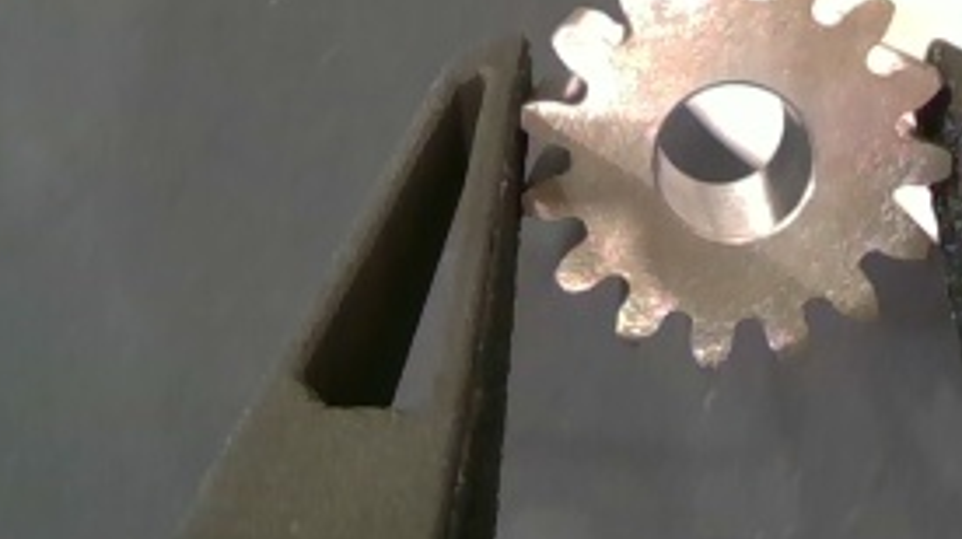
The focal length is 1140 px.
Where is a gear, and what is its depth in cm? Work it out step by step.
Location: (736, 246)
Endpoints: (578, 219), (935, 76)
Size in pixels = sqrt((935 - 578)**2 + (219 - 76)**2) = 385 px
Physical size ~ 3.7 cm
Depth = focal length * physical size / size in pixels = 1140 * 3.7 / 385 = 11.0 cm
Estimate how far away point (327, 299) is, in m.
0.085
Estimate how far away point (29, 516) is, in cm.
21.2
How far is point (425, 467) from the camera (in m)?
0.072
